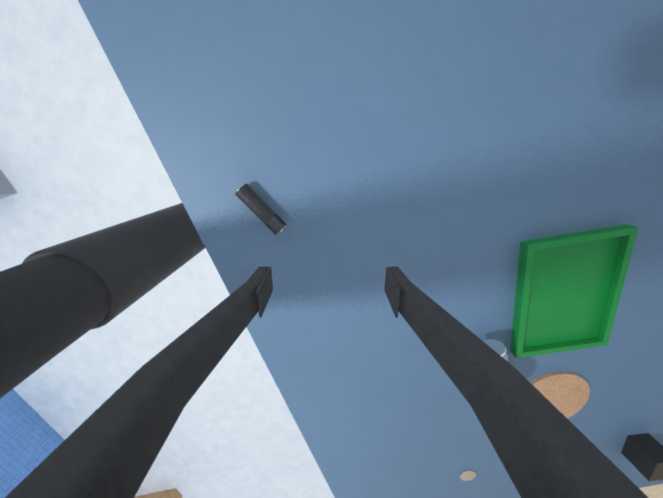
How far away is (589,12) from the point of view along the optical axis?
18.9 centimetres

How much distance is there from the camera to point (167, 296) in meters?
1.274

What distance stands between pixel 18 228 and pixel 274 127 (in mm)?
1649

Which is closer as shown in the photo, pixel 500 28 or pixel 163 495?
pixel 500 28

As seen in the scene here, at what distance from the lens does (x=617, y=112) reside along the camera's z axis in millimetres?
213

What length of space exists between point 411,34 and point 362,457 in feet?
1.628

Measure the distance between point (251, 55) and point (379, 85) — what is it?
102 mm

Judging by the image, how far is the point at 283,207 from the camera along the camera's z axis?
0.237m

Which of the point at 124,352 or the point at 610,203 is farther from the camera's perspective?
the point at 124,352

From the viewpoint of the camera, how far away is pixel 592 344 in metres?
0.285

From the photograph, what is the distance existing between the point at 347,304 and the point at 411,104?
19.7 cm

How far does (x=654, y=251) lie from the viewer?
258 mm

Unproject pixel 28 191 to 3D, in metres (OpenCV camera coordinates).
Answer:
(-1.301, -0.247, 1.086)

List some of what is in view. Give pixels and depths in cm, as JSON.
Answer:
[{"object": "coaster", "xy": [564, 391], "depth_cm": 31.9}, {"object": "coin", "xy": [468, 475], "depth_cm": 38.0}, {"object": "block", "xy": [645, 456], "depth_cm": 33.7}, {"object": "battery", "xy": [261, 208], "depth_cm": 22.4}, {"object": "tray", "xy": [569, 290], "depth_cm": 26.9}]

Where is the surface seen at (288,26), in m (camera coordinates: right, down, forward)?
(-0.032, -0.167, 0.190)

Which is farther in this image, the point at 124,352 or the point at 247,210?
the point at 124,352

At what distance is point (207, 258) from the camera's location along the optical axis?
47.43 inches

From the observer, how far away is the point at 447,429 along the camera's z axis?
347mm
